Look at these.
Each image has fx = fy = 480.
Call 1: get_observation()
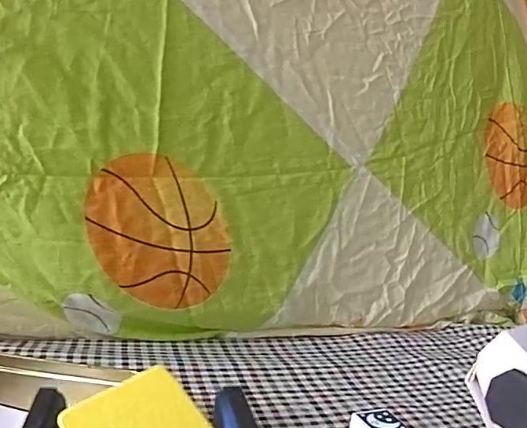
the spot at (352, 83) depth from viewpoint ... 22.0 in
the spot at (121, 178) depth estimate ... 18.0 in
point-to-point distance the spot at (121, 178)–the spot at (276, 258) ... 7.5 in
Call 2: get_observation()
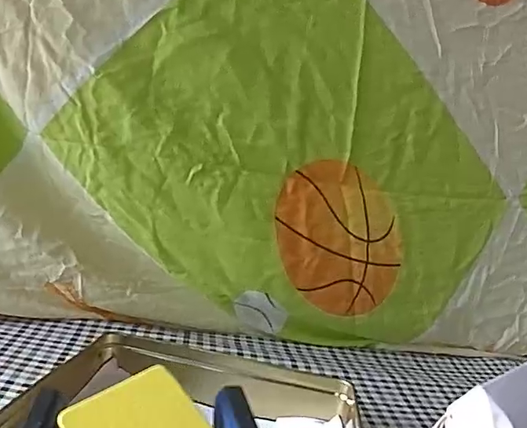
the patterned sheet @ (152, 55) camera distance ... 16.8 in
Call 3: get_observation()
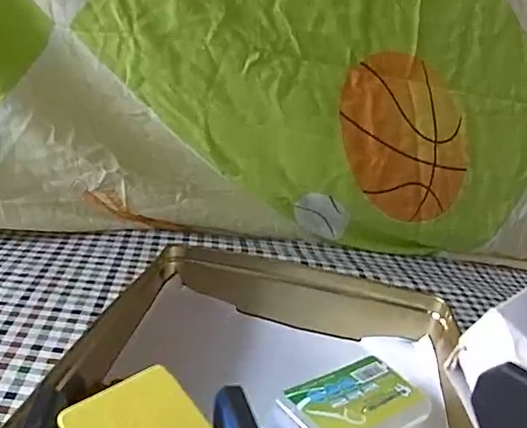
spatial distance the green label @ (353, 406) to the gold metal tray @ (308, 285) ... 4.4 in
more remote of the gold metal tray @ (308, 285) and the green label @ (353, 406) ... The gold metal tray
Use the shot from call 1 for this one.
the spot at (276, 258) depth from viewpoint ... 21.0 in
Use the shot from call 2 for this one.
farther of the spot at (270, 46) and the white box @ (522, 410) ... The spot at (270, 46)
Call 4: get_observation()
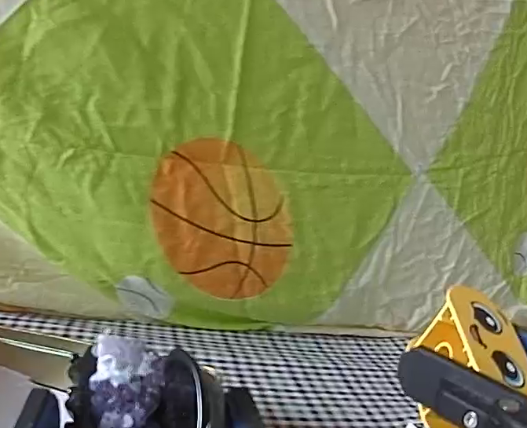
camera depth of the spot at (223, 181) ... 18.6 in
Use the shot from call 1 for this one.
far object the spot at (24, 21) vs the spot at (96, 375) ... The spot at (24, 21)
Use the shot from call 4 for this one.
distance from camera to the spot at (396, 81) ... 21.0 in
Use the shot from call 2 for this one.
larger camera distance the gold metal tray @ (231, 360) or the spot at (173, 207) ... The spot at (173, 207)
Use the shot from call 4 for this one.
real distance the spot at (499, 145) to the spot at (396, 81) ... 7.8 in
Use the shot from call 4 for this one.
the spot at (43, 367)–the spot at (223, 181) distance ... 9.7 in
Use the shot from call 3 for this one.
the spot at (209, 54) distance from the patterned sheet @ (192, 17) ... 1.4 in
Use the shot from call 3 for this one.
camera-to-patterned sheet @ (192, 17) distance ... 14.6 in
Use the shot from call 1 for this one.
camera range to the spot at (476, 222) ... 26.0 in
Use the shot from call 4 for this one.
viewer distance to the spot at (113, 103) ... 16.6 in
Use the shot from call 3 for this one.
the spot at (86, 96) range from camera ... 15.4 in
